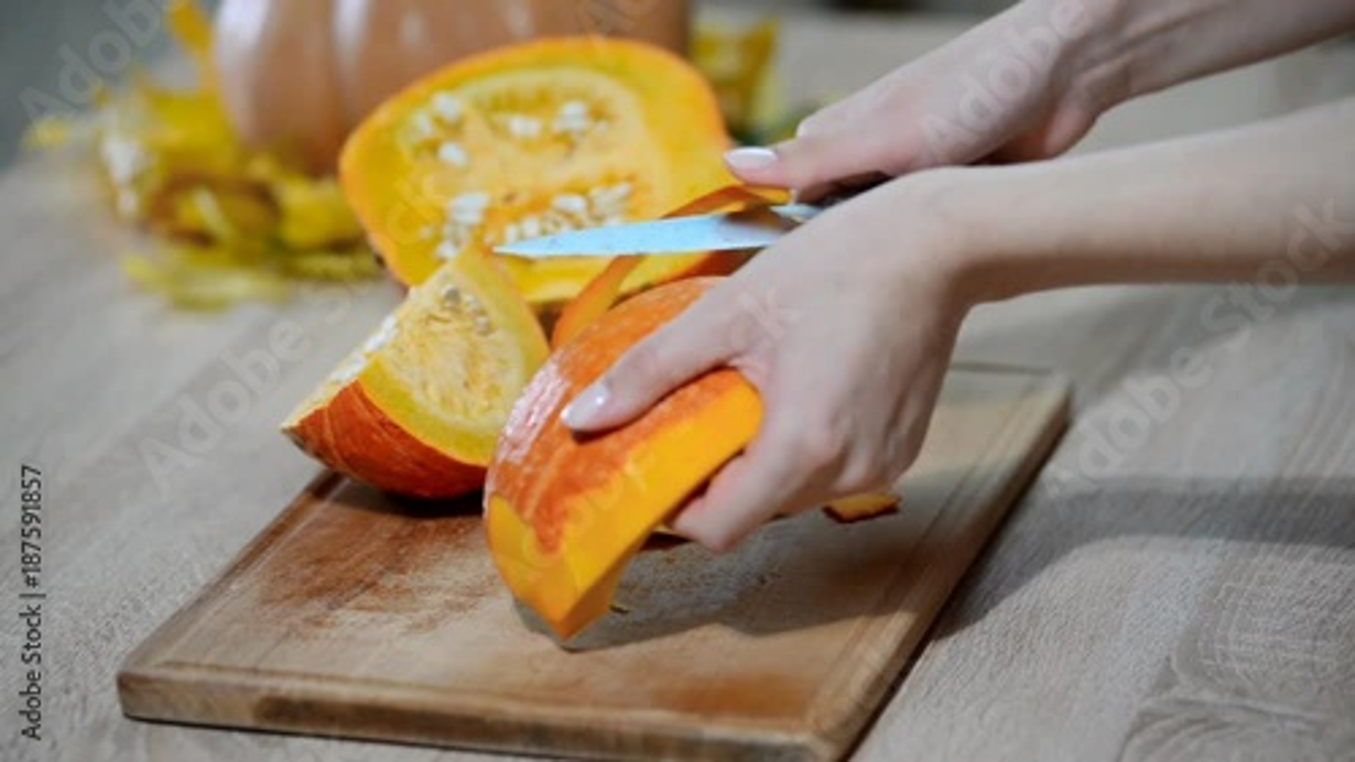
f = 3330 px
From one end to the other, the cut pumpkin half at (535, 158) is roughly 0.16 metres.
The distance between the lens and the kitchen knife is 1.21 metres.
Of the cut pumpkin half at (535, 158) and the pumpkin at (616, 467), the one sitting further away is the cut pumpkin half.
